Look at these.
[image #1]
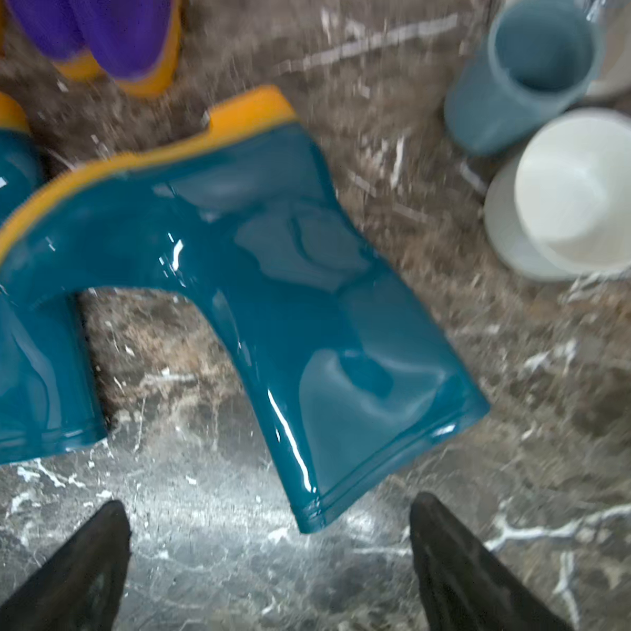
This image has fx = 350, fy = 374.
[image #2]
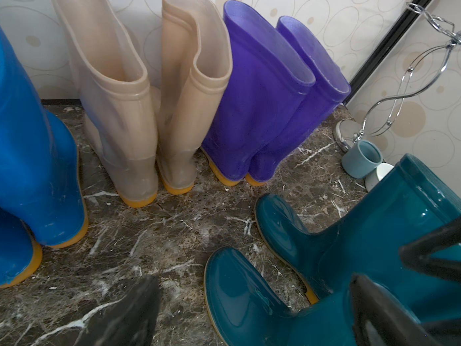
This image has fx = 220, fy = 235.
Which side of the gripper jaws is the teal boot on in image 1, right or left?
Left
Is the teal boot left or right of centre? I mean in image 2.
Right
